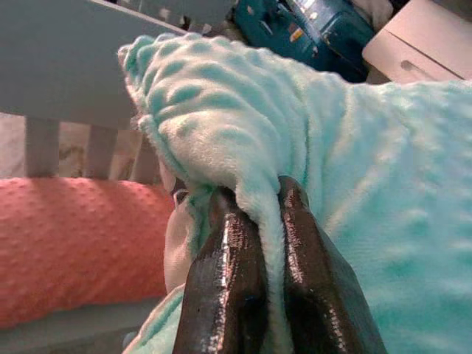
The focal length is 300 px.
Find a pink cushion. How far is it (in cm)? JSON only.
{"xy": [82, 240], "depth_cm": 45.1}
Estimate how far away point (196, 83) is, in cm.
11.3
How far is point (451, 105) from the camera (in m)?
0.179
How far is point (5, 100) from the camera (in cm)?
41.8
